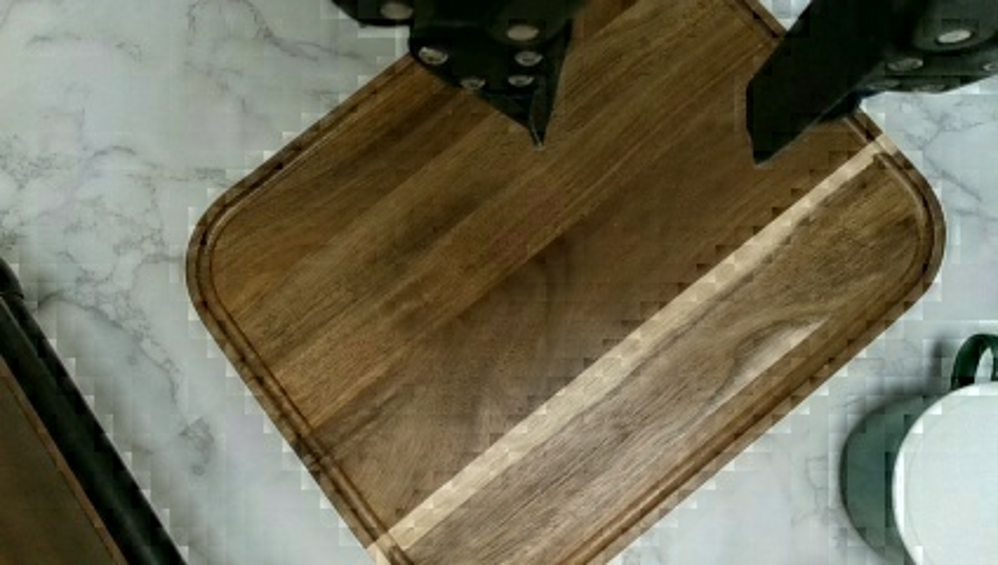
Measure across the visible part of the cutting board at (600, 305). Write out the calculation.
Physical size ≈ 31.1 cm
Edges: (413, 61), (722, 465)
Apparent size = √((722 - 413)² + (465 - 61)²) = 509 px
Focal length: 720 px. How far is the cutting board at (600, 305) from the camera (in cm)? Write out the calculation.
Distance from the camera = focal length · physical size / apparent size = 720 · 31.1 / 509 = 44.0 cm
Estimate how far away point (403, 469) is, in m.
0.418
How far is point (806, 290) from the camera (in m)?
0.432
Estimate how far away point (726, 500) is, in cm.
42.0
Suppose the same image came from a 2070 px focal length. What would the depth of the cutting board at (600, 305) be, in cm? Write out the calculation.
Distance from the camera = focal length · physical size / apparent size = 2070 · 31.1 / 509 = 126.5 cm
